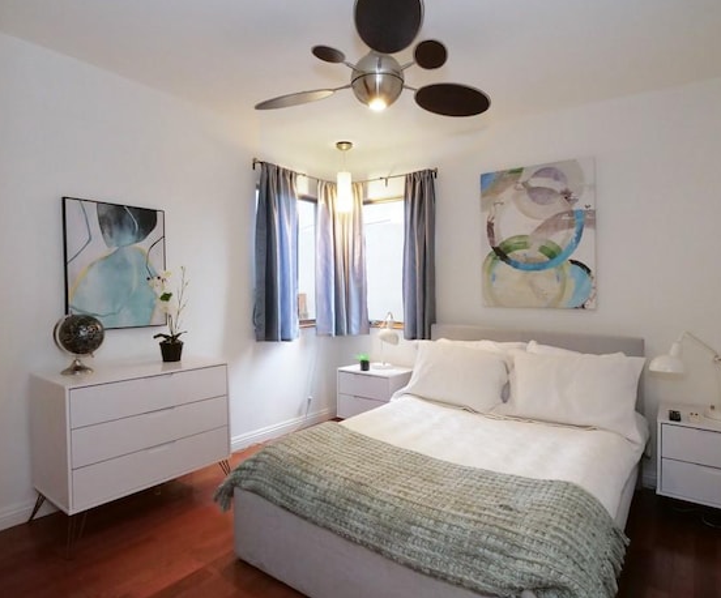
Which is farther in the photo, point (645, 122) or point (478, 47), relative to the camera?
point (645, 122)

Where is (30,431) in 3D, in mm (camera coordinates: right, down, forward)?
(-1823, 734, 2466)

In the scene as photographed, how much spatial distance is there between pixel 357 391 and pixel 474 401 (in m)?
1.20

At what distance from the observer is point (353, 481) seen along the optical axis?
176 centimetres

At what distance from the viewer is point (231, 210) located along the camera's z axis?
135 inches

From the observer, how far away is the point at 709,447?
2286 millimetres

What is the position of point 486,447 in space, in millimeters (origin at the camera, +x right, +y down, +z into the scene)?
(622, 731, 2148)

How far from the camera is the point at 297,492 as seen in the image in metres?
1.85

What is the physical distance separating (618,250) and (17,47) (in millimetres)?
3734

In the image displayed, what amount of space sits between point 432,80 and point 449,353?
1724 mm

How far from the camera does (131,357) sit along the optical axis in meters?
2.82

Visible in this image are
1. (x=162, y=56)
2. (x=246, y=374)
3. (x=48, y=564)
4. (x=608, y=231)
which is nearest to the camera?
(x=48, y=564)

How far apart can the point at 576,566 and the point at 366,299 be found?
10.0ft

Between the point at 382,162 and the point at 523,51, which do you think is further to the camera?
the point at 382,162

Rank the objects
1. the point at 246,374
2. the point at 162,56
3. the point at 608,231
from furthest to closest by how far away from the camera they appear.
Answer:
the point at 246,374, the point at 608,231, the point at 162,56

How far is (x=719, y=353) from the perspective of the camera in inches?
102

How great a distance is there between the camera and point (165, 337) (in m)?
2.86

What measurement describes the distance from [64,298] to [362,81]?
2039 mm

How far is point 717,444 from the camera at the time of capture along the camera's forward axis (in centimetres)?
227

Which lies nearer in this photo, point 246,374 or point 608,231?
point 608,231

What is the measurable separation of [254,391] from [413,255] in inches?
69.0

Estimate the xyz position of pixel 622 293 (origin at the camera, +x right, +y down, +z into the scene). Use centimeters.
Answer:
(176, -4, 291)

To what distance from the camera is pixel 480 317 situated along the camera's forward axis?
11.6 ft
